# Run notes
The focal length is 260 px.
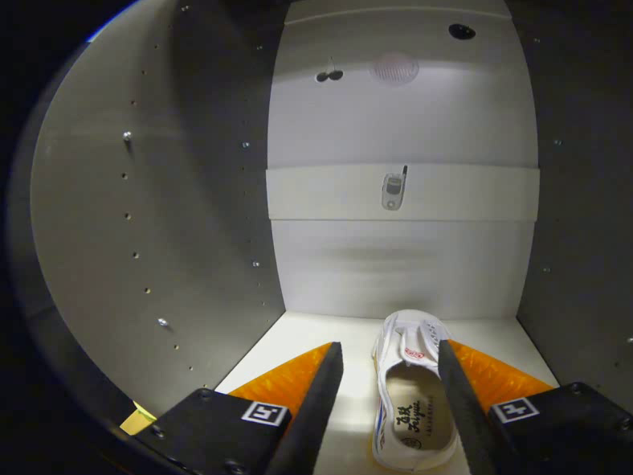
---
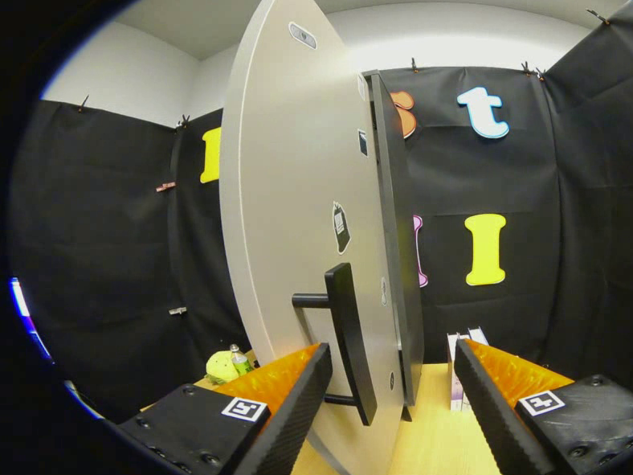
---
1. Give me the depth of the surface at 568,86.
46.1 cm
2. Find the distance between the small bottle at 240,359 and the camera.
75.2 cm
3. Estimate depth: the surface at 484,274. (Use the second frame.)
79.1 cm
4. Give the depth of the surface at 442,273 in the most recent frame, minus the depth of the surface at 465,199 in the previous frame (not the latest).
58.3 cm
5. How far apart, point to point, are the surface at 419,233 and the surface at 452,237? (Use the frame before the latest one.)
4.1 cm
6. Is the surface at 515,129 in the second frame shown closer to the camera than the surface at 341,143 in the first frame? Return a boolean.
false
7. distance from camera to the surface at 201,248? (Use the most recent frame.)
114.0 cm
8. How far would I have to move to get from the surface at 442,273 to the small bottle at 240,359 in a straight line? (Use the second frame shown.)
77.7 cm
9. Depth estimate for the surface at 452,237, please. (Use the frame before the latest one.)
28.5 cm
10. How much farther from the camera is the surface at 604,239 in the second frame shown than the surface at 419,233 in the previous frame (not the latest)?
15.2 cm
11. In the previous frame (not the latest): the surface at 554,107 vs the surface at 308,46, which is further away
the surface at 308,46
